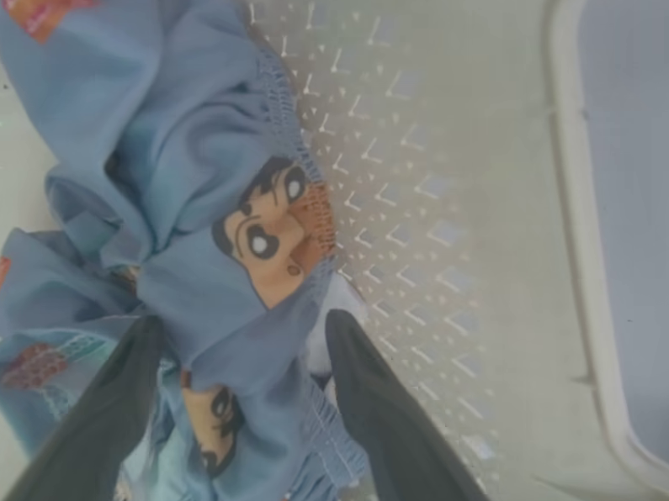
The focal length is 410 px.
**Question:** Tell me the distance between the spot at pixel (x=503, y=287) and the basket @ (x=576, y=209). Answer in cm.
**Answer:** 2.6 cm

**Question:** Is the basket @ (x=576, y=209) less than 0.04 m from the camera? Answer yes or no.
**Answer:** no

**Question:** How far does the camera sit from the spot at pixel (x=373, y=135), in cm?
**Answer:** 12.7 cm

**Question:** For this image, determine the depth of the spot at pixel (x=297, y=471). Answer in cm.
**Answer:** 10.6 cm

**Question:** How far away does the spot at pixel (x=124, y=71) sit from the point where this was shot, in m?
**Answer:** 0.079 m

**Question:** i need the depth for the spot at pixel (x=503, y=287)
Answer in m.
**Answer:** 0.110 m

